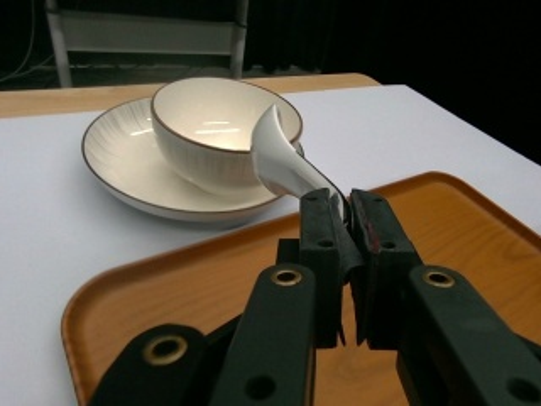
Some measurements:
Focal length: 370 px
i need the depth for the matching plate seen at x=127, y=166
Answer in a sentence.
The camera depth at the matching plate seen at x=127, y=166 is 318 millimetres.
What's the camera depth reading for the white ceramic spoon seen at x=279, y=156? Answer in a sentence.
The camera depth at the white ceramic spoon seen at x=279, y=156 is 164 millimetres.
What's the distance from my viewpoint to the cream bowl seen at x=207, y=127? Answer in a sentence.
The cream bowl seen at x=207, y=127 lies at roughly 329 millimetres from the camera.
is the point at x=217, y=219 more distant from the lens than the wooden tray seen at x=494, y=254
No
Say which is more distant from the camera: the point at x=320, y=166 or the point at x=266, y=303. Answer in a sentence.
Between the point at x=266, y=303 and the point at x=320, y=166, the one that lies farther from the camera is the point at x=320, y=166.
Say which is nearer to the lens: the point at x=516, y=173 or the point at x=420, y=208. Answer in a sentence.
The nearer to the camera, of the point at x=516, y=173 and the point at x=420, y=208, is the point at x=420, y=208.
